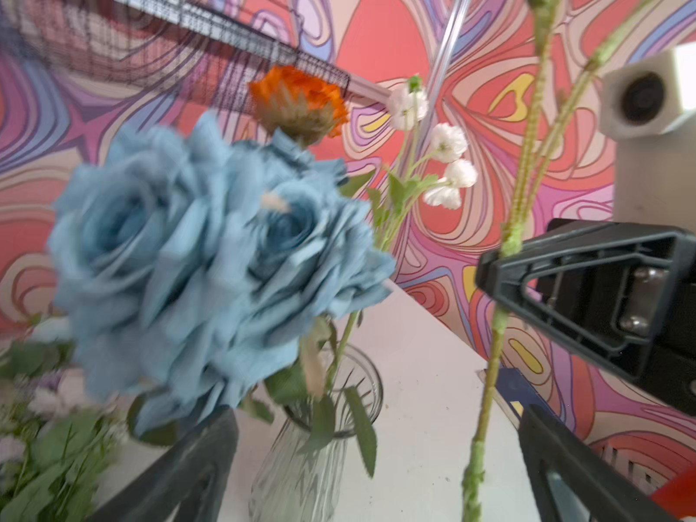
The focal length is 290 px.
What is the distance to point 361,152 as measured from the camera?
764 mm

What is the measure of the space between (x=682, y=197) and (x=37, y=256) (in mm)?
711

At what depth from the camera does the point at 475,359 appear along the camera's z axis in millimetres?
683

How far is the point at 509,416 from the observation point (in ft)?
1.83

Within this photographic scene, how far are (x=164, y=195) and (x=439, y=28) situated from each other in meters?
0.85

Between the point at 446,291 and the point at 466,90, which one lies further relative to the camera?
the point at 446,291

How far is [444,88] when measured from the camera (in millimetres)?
753

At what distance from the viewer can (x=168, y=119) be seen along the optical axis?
19.55 inches

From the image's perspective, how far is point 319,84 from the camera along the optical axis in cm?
25.3

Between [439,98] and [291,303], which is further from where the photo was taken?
[439,98]

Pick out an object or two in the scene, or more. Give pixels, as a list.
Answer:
- glass vase (296, 479)

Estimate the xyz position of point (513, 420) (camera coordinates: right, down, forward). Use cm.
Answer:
(32.8, 29.4, 54.8)

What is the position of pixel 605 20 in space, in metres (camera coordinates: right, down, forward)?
(0.480, -0.419, 0.490)

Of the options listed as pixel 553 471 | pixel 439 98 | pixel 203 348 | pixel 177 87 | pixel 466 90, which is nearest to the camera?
pixel 553 471

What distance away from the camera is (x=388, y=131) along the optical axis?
30.61 inches

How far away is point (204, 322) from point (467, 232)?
751 millimetres

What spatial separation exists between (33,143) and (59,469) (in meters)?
0.37

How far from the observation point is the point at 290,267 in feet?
0.37
